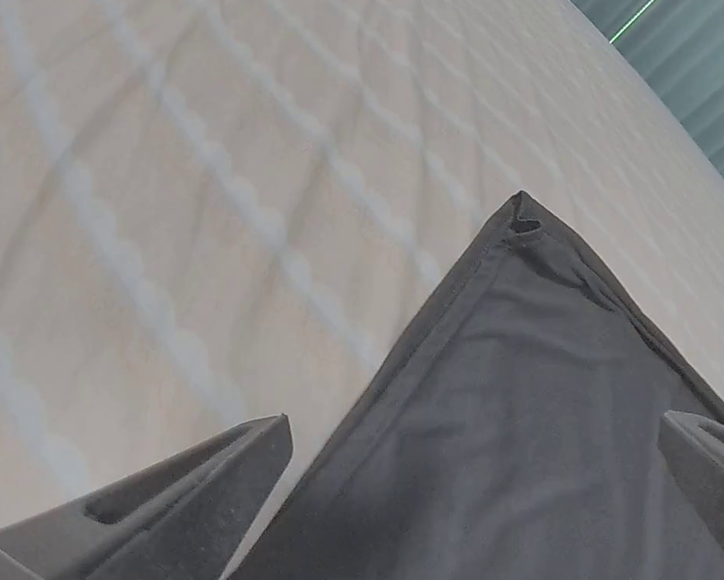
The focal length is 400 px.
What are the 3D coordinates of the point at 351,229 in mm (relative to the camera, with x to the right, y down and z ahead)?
(-8, -39, 261)

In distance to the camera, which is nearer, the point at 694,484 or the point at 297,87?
the point at 694,484

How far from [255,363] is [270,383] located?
12mm

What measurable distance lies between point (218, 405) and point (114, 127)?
16.8 cm

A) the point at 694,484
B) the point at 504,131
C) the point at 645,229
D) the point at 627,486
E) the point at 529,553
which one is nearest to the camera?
the point at 694,484

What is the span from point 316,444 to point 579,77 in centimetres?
72.3

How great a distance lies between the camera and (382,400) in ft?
0.723

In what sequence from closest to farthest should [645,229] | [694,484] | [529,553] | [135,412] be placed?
1. [694,484]
2. [135,412]
3. [529,553]
4. [645,229]

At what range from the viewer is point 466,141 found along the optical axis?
1.149ft

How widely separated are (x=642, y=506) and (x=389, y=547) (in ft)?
0.705

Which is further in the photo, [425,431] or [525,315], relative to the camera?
[525,315]

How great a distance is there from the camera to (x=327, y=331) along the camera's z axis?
230 millimetres

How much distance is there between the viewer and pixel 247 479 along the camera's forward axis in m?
0.089

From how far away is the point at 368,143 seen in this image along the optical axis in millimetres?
297

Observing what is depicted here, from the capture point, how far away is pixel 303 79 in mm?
298

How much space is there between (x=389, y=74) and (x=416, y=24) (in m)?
0.137

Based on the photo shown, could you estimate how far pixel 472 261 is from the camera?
28.4 centimetres

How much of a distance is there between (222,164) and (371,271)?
0.113 m

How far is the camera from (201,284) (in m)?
0.211

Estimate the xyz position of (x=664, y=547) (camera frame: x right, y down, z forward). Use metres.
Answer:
(0.228, 0.225, 0.243)

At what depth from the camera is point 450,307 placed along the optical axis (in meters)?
0.260

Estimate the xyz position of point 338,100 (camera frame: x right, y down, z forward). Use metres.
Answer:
(-0.024, -0.149, 0.304)
